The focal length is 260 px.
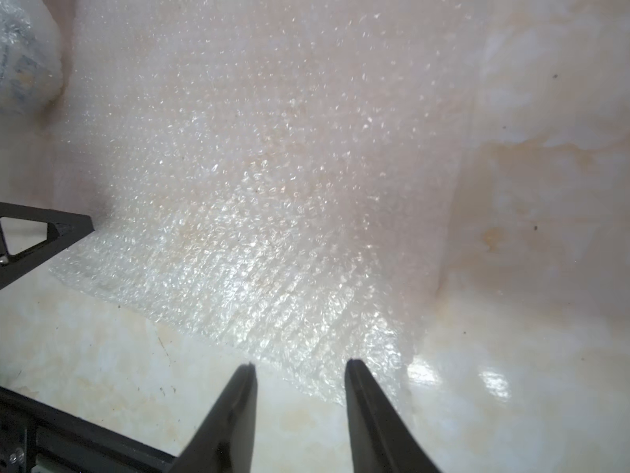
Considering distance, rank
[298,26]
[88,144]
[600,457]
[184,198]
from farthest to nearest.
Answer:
[88,144]
[184,198]
[298,26]
[600,457]

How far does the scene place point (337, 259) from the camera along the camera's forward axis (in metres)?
0.196

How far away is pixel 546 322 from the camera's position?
16.1 cm

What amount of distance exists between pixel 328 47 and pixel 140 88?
0.650ft

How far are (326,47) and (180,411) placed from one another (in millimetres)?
316

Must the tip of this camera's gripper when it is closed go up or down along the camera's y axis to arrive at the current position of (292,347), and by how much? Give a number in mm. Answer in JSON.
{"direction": "down", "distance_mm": 32}

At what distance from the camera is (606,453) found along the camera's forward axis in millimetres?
153

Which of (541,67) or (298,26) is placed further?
(298,26)

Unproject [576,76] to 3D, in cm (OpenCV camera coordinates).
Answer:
(15.0, -8.5, 15.7)

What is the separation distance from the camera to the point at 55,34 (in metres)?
0.270

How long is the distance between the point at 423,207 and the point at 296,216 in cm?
9.0

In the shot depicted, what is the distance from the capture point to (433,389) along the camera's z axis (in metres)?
0.178

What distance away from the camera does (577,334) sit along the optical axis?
6.16 inches

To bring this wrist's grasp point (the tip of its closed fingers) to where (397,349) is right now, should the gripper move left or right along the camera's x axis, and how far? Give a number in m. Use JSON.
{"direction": "right", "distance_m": 0.059}

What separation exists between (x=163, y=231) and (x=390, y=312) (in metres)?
0.212

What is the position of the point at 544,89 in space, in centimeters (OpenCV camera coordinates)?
(13.6, -8.1, 16.2)

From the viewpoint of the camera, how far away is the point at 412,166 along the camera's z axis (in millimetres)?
182

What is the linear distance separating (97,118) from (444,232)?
36.1cm

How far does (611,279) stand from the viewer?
15.2cm

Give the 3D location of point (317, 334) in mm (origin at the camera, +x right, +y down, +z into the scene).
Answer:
(2, 68, 201)

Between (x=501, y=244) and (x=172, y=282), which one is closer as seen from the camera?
(x=501, y=244)

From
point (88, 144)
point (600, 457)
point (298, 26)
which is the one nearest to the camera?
point (600, 457)

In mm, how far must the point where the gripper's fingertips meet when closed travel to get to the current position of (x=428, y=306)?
114

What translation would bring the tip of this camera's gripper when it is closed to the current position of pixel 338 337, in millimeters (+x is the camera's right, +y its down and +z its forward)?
(20, 20, 100)

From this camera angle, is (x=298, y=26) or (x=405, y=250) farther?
(x=298, y=26)

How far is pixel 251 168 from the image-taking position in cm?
21.8

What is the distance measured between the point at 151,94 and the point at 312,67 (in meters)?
0.169
